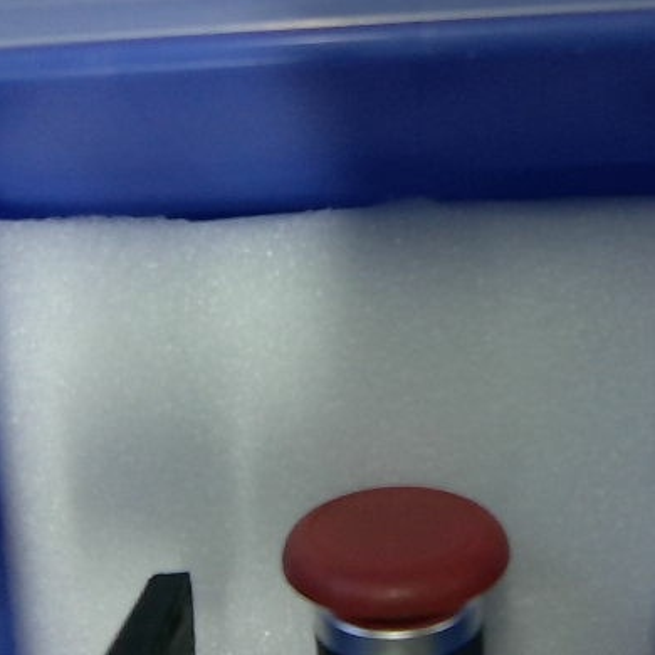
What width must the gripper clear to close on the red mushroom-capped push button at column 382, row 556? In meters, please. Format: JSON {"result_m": 0.04}
